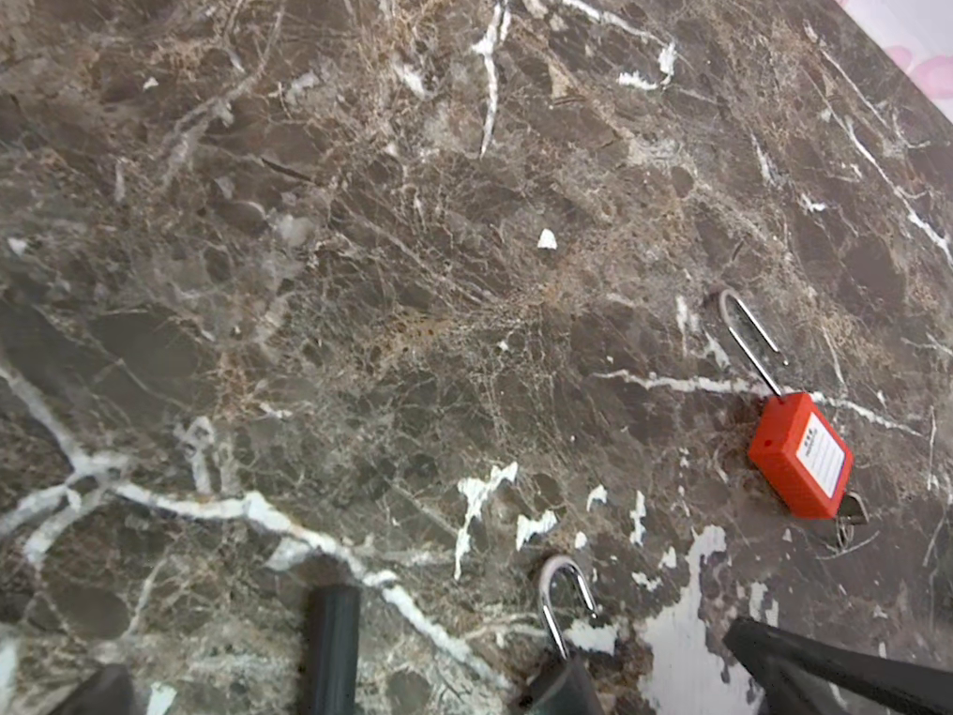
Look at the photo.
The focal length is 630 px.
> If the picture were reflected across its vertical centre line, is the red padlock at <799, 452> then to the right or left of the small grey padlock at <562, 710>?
Left.
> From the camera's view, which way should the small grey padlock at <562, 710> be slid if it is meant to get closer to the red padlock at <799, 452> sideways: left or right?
Right.
